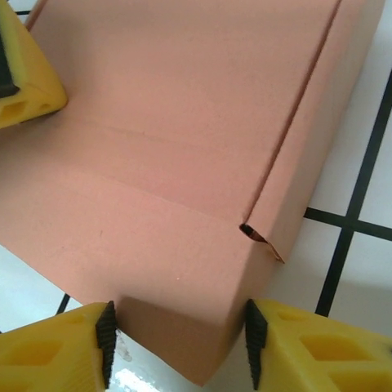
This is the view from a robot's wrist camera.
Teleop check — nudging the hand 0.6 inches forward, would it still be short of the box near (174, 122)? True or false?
True.
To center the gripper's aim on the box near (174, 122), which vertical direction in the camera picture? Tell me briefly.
Direction: up.
